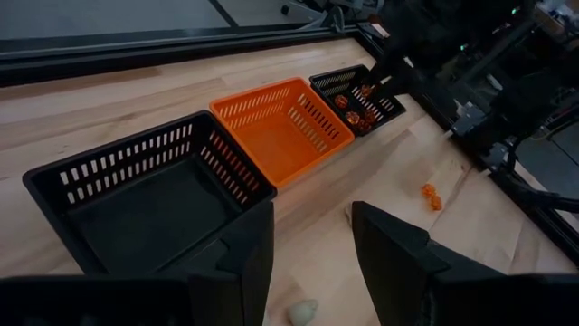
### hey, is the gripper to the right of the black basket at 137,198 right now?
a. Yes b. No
a.

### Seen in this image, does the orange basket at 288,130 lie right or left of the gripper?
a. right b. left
b.

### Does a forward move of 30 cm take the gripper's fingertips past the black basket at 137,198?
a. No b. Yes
b.

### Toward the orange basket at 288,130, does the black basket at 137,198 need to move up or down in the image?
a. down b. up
b.

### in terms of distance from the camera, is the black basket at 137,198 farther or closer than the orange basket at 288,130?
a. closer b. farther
a.

